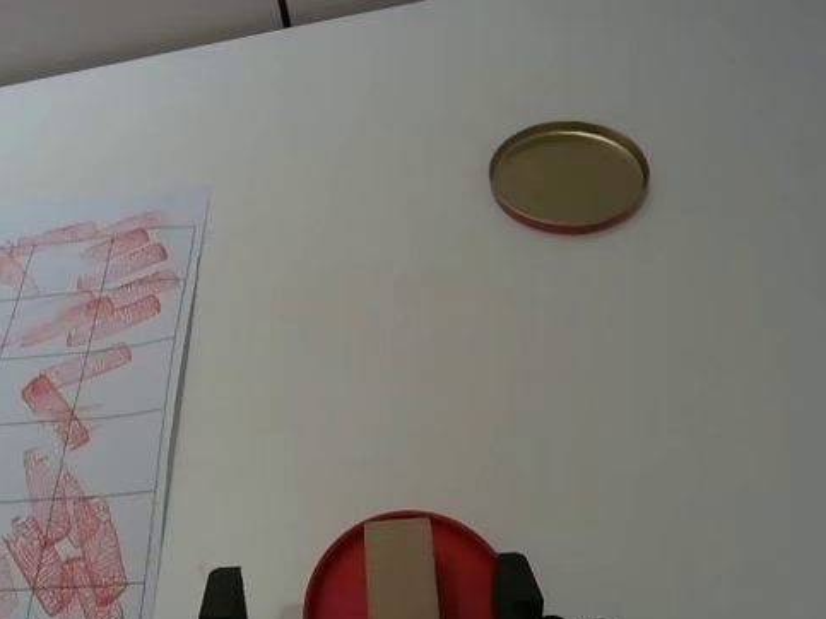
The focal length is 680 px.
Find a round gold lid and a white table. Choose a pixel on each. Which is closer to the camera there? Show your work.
Round gold lid: pixel (568, 173), depth ~ 29.0 cm
White table: pixel (695, 428), depth ~ 22.6 cm
Depths: 22.6 < 29.0
Closer: white table
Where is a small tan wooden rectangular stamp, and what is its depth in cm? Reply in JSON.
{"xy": [406, 613], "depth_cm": 17.3}
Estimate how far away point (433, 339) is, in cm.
25.7
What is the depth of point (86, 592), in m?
0.222
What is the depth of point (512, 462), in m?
0.228
